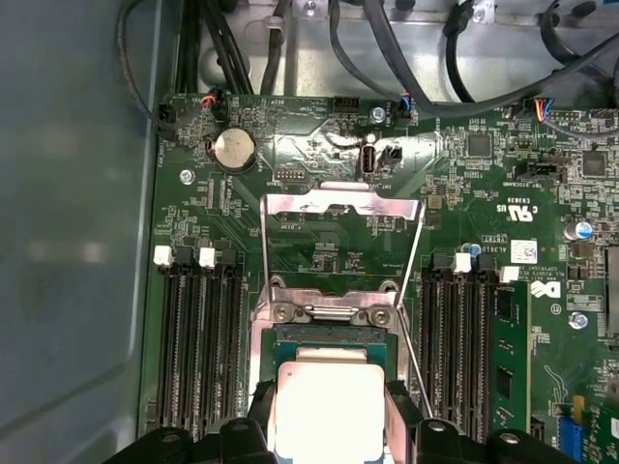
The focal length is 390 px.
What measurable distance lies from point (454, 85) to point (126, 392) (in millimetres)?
222

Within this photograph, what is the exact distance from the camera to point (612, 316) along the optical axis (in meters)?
0.183

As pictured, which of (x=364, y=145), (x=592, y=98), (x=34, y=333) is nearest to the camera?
(x=34, y=333)

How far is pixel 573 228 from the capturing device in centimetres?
18.2

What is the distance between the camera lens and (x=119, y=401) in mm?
169

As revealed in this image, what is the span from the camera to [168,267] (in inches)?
6.94

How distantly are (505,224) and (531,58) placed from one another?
0.098m

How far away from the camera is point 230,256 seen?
0.174 meters

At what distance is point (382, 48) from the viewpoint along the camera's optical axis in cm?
14.5

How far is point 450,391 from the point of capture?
0.181 meters

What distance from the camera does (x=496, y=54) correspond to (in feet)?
0.690

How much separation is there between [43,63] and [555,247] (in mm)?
222

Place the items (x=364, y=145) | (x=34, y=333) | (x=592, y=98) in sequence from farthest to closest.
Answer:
(x=592, y=98), (x=364, y=145), (x=34, y=333)

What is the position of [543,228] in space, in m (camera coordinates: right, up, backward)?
(0.117, 0.004, -0.189)

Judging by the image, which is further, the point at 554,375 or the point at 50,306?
the point at 554,375

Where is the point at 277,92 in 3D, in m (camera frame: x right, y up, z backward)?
(-0.017, 0.079, -0.210)

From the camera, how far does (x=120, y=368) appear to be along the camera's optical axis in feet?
0.554

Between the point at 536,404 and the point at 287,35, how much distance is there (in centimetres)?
23.0

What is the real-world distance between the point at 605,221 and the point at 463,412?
0.118m

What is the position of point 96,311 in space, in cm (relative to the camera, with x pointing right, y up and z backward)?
(-8.2, -2.9, -14.8)

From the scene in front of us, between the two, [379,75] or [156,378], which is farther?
[379,75]

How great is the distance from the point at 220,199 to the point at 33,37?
0.326ft

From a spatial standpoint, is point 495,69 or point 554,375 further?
point 495,69
